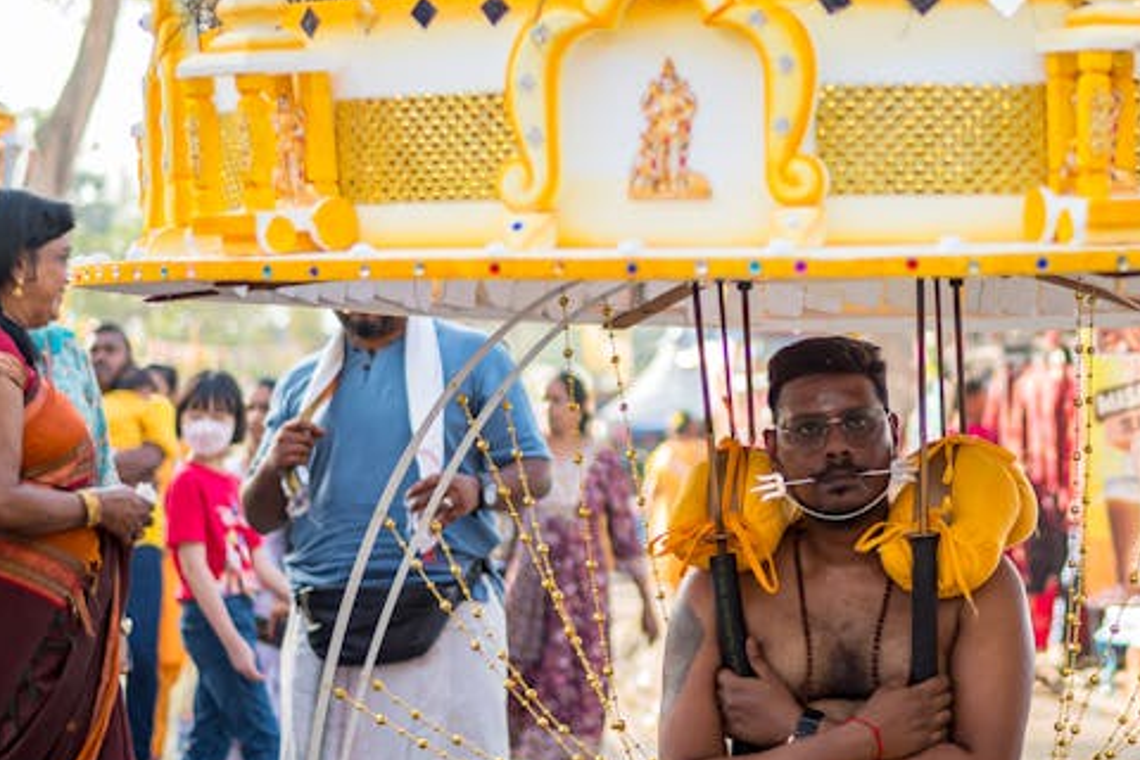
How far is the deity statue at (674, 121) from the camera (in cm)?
342.0
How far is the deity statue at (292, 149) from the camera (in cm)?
361.3
